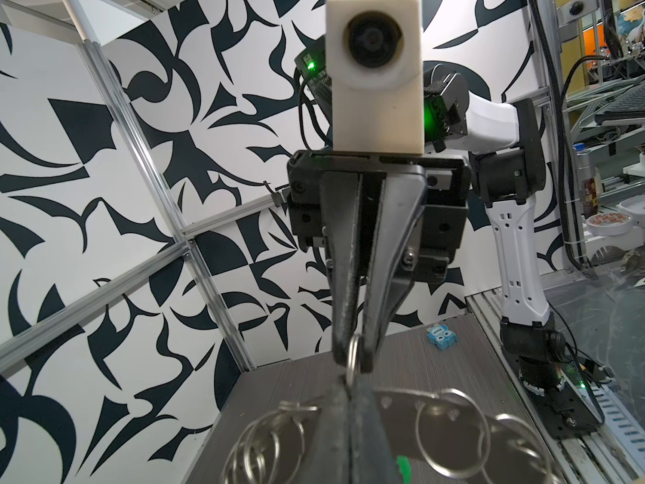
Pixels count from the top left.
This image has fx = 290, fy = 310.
Operator: Find the depth of point (x=559, y=19). Report lengths in cm. Answer in a sentence.
Robot: It's roughly 56.9 centimetres from the lens.
Operator: the depth at point (x=258, y=245)? Report lengths in cm. Answer in a sentence.
Robot: The camera is 87.0 centimetres from point (x=258, y=245).
Operator: Ranking point (x=388, y=168) and point (x=261, y=286) by distance from the camera, which comes out farther? Tell me briefly.
Robot: Point (x=261, y=286), by depth.
Operator: Hey, which is nearer the camera, point (x=580, y=449) or point (x=520, y=3)? Answer in a sentence.
Robot: Point (x=580, y=449) is nearer.
